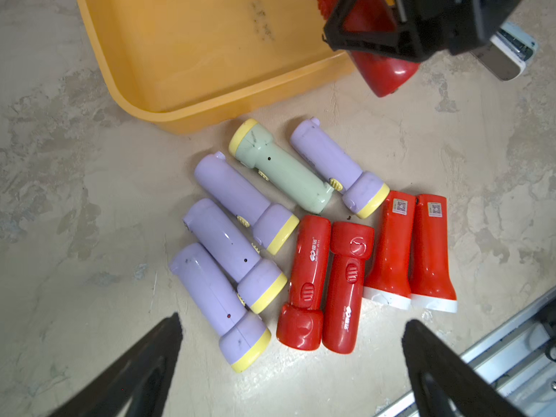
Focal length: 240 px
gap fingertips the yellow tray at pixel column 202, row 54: 323 mm.
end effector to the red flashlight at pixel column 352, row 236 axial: 138 mm.
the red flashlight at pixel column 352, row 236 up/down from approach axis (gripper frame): Down: 55 mm.
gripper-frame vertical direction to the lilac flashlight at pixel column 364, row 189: Down.
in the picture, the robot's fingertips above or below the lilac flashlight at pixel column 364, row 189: Below.
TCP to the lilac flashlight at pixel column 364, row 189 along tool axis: 166 mm.
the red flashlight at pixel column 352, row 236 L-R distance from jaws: Right: 57 mm.
